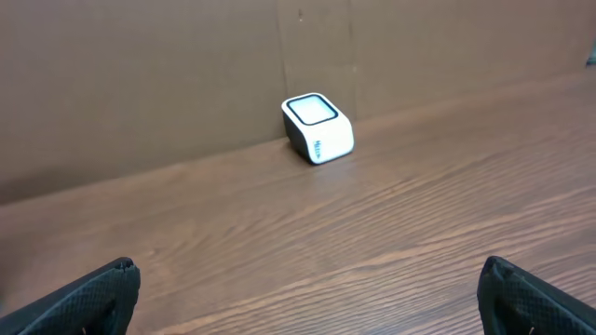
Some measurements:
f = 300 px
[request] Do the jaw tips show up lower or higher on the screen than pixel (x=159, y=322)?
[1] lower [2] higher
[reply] 2
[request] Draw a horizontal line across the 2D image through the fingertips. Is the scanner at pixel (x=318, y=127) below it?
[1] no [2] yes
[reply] 1
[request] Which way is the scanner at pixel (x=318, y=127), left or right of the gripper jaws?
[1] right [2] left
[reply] 1
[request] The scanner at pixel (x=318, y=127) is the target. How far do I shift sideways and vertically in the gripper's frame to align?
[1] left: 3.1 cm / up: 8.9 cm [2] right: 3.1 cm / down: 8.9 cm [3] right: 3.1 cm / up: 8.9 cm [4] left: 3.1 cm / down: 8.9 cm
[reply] 2
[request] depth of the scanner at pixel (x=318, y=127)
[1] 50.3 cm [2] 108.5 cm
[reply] 1
